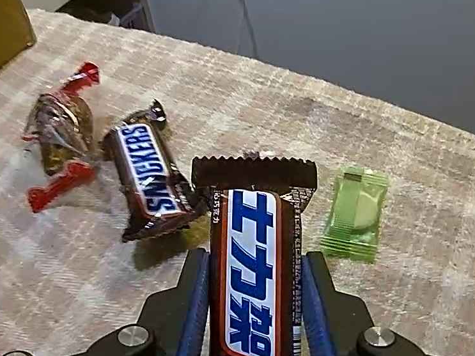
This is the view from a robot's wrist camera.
The red-ended wrapped cake, when compared with the green packet in the photo, sits on the left.
The green packet is the target; the vertical direction the red-ended wrapped cake needs to travel in the image is down.
